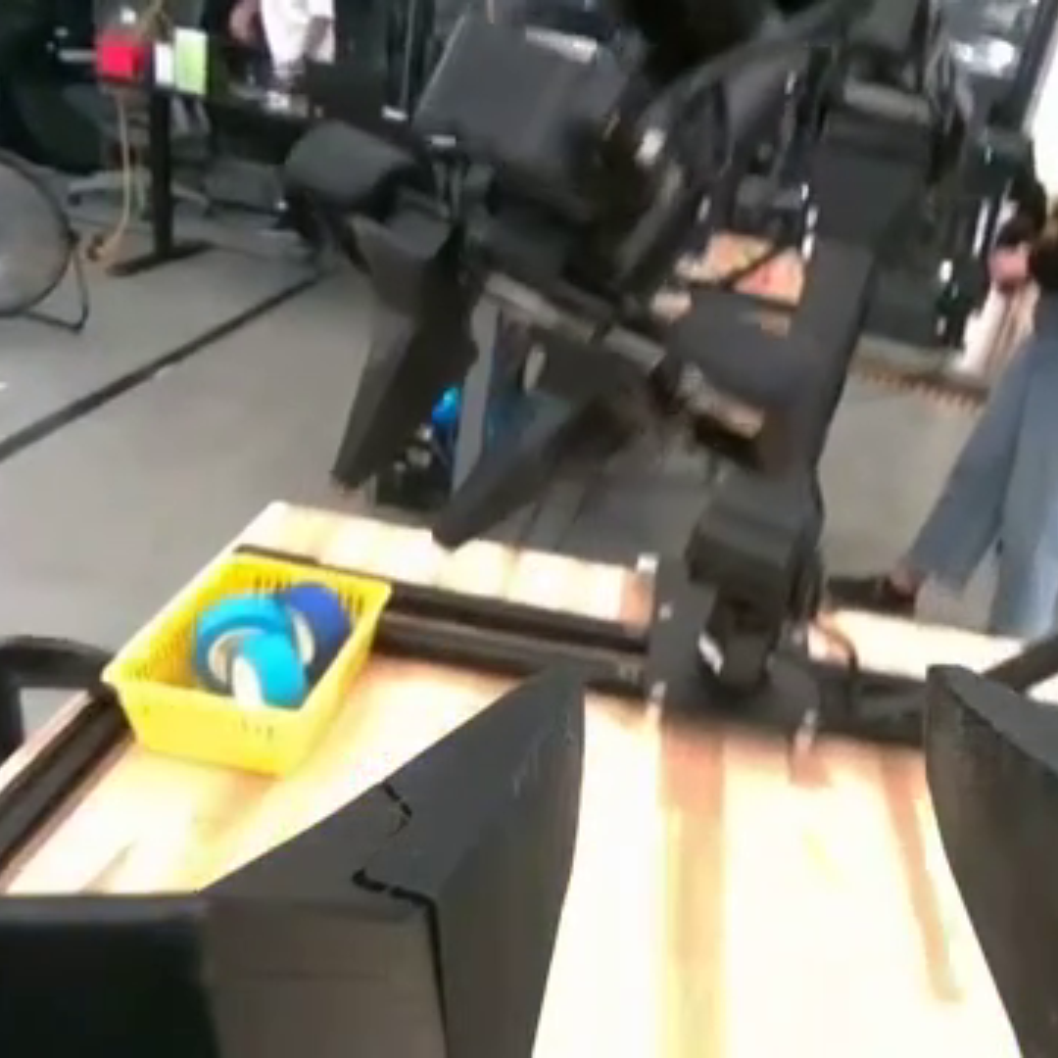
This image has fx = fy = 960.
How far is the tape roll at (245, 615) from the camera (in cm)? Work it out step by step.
Actual size ≈ 6.1 cm
Edges: (194, 671), (272, 600)
Size in the image = √((272 - 194)² + (671 - 600)²) = 105 px
Depth = focal length · actual size / size in the image = 960 · 6.1 / 105 = 55.8 cm
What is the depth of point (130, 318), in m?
3.63
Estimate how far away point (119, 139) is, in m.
4.13
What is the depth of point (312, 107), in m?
3.83
